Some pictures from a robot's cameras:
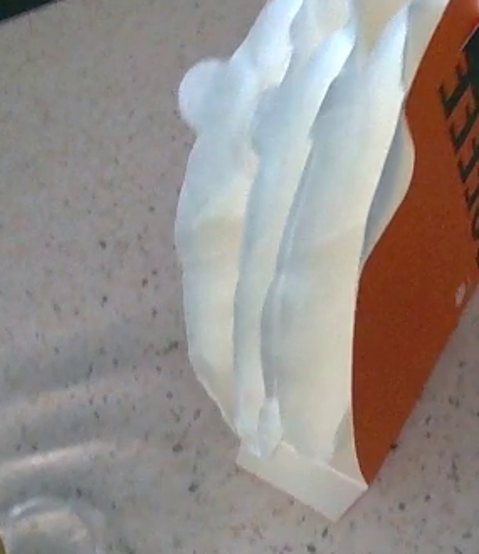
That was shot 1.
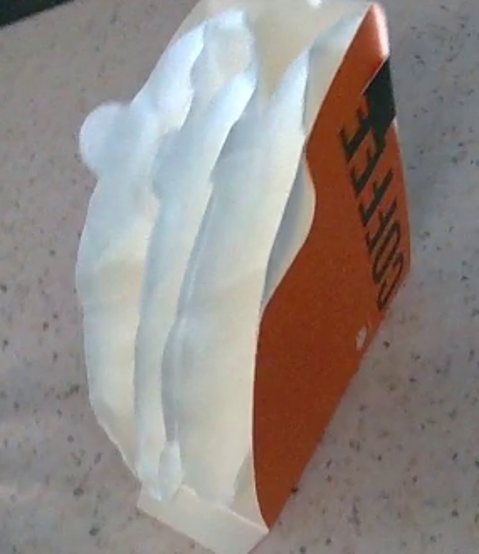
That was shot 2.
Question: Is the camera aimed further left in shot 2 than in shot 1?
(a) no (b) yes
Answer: (a) no

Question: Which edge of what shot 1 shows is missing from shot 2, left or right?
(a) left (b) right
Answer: (a) left

